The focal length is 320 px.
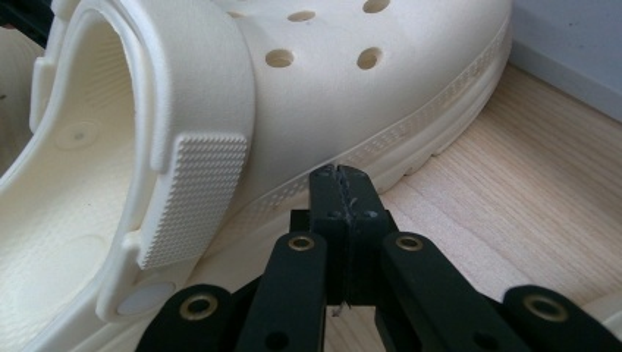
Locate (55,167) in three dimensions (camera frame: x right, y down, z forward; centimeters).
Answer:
(-10.2, -0.3, 12.6)

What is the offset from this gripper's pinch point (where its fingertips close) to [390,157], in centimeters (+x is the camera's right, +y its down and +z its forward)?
(2.1, -1.3, 0.6)

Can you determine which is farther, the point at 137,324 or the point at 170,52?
the point at 137,324

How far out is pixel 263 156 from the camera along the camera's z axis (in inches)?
3.28

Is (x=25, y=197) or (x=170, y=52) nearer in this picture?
(x=170, y=52)

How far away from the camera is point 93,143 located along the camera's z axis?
0.127 metres

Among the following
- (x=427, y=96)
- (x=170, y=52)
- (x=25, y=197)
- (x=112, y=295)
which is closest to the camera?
(x=170, y=52)

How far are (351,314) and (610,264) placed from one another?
3.75 inches

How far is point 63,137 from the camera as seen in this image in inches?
4.77

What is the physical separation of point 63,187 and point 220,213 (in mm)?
96

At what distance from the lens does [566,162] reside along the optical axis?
13.0cm

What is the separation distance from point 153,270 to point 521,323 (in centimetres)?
8.2

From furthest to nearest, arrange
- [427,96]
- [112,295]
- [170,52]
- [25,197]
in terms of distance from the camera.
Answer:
[25,197]
[427,96]
[112,295]
[170,52]

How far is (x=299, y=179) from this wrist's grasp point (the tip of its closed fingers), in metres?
0.033

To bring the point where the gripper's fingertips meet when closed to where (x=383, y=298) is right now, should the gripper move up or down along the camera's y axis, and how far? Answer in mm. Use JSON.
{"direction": "down", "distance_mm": 23}

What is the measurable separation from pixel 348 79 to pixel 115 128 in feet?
0.318

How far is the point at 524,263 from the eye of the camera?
0.394ft

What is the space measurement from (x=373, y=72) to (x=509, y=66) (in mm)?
100

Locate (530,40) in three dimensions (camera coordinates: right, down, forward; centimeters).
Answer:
(9.9, -6.1, 14.3)

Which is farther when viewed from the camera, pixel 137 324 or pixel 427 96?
pixel 427 96

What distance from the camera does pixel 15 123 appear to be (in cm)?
22.2

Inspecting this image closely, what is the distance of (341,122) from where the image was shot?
0.093 metres

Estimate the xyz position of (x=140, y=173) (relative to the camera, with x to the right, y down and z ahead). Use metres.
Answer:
(-0.035, 0.000, 0.066)

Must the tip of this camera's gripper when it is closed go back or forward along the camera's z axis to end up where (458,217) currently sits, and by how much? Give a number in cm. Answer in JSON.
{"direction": "forward", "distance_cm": 1.9}

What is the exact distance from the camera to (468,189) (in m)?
0.135

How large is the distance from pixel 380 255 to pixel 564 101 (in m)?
0.128

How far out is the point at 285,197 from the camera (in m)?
0.084
